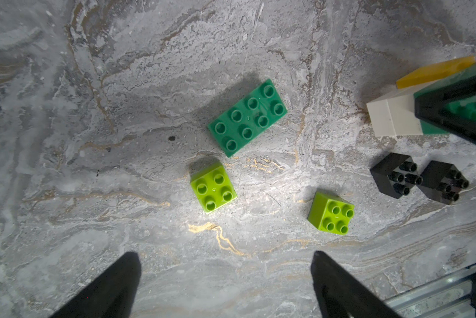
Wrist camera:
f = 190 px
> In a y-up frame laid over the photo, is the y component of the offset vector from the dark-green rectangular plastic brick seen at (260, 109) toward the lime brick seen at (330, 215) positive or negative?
Negative
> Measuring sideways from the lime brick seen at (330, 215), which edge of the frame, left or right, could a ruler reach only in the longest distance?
Left
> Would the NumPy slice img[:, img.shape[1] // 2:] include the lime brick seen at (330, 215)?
Yes
